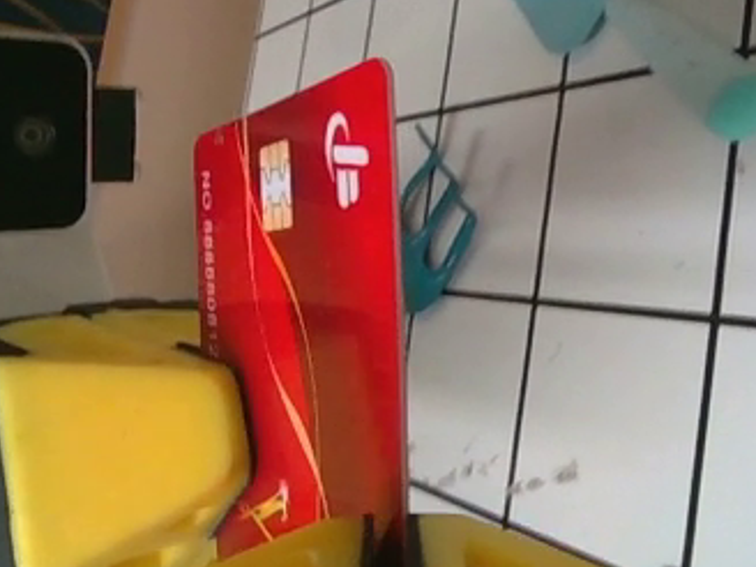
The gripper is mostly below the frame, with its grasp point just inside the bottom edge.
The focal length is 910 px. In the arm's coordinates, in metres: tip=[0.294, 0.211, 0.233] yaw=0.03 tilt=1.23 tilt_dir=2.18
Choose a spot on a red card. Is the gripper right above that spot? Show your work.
Red card: pixel (293, 183)
Going straight down, the gripper lands at: (392, 564)
Error right in the image ~ -0.002 m
Error up in the image ~ 0.042 m
Image right, in the arm's axes = (cos(yaw), sin(yaw)) = (cos(0.03), sin(0.03)) = (1.000, 0.030)
Image up, in the arm's axes = (-sin(yaw), cos(yaw)) = (-0.030, 1.000)
Move = error right * image right + error up * image up = -0.002 * (1.000, 0.030) + 0.042 * (-0.030, 1.000) = (-0.003, 0.042) m
New position = tip + move = (0.294, 0.211) + (-0.003, 0.042) = (0.291, 0.253) m
Length of the move = sqrt((-0.003)**2 + 0.042**2) = 0.042 m
Lined up (within 0.02 m)? 0.042 >= 0.02, so no
